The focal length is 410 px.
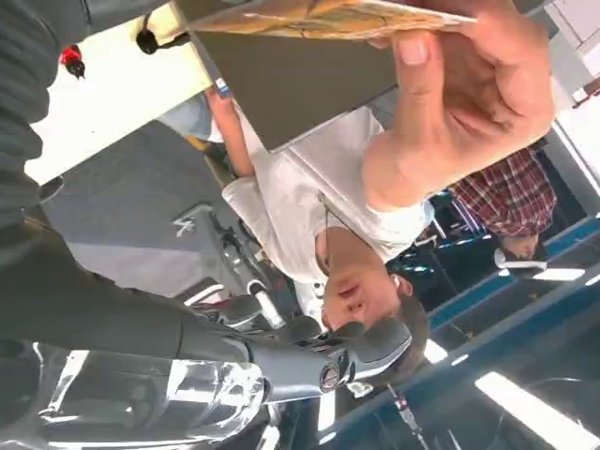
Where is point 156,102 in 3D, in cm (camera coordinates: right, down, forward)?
(-20.2, -17.2, 57.7)

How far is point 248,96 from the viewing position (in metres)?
0.314

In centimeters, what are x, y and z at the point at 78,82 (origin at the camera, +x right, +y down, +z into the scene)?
(-25.4, -16.4, 47.0)

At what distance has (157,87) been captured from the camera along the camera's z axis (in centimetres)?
54.7

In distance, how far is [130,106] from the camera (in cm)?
55.5

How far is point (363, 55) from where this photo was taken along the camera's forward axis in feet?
1.013

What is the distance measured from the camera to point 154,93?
555mm

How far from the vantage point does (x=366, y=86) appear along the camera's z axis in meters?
0.295

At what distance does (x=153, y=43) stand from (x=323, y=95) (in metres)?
0.264

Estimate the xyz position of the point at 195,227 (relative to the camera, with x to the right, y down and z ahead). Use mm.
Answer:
(-949, 22, 3725)

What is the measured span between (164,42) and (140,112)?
0.134 m

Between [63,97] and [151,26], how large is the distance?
0.134 metres

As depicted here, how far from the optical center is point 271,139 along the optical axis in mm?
289

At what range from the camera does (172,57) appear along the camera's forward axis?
0.509 meters

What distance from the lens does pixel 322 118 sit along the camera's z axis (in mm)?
289
